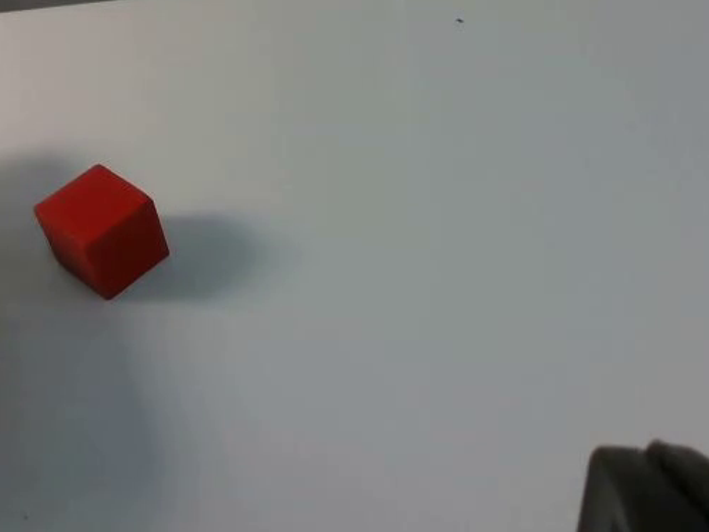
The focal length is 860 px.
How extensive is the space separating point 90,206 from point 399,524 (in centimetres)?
24.5

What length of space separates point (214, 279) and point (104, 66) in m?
0.246

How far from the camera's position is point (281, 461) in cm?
43.6

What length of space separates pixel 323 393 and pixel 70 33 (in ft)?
1.345

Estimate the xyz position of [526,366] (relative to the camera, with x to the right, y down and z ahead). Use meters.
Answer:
(0.091, 0.054, 0.468)

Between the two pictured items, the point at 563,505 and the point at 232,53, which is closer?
the point at 563,505

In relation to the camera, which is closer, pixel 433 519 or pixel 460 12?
pixel 433 519

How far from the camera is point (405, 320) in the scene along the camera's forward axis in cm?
49.1

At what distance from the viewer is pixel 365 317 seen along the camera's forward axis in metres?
0.494

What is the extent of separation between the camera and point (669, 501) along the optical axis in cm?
10.2

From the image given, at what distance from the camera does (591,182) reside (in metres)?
0.557

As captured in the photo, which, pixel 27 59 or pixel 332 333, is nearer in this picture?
pixel 332 333

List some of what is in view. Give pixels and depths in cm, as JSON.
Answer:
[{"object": "cube", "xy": [103, 229], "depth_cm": 48.1}]

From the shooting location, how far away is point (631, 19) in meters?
0.669

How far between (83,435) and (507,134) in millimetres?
334

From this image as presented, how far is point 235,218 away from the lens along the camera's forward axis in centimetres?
55.2

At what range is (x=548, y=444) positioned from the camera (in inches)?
17.20

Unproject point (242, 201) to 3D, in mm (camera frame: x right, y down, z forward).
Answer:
(-73, -42, 562)
